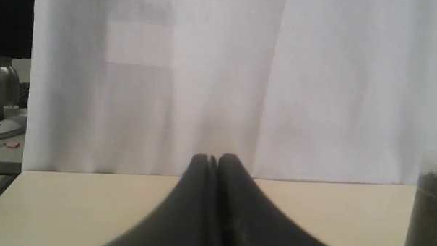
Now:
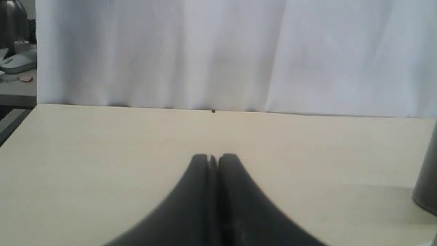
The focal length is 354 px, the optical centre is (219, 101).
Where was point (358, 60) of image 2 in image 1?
[339, 128]
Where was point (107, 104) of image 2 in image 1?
[93, 171]
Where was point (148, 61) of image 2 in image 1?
[136, 128]
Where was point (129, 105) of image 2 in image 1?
[115, 172]
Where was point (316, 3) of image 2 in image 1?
[297, 75]
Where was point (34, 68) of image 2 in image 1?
[21, 133]
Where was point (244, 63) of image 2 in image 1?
[230, 130]
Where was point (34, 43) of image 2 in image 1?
[23, 107]
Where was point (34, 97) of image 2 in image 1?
[19, 163]
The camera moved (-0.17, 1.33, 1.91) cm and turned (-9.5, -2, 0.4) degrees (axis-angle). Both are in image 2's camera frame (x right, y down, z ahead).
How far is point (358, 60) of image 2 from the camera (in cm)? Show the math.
In image 1: (339, 128)
Lens distortion: small
Without the rotation = (339, 128) rotated by (9.5, 2, -0.4) degrees = (353, 68)
Shift in y = 68 - 60 = 8 px, too small to triangulate
Depth by eye ≈ 70.1 cm
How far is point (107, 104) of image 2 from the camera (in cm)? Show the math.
In image 1: (93, 171)
Lens distortion: small
Without the rotation = (93, 171) rotated by (9.5, 2, -0.4) degrees = (109, 112)
Shift in y = 112 - 104 = 8 px, too small to triangulate
Depth by eye ≈ 68.9 cm
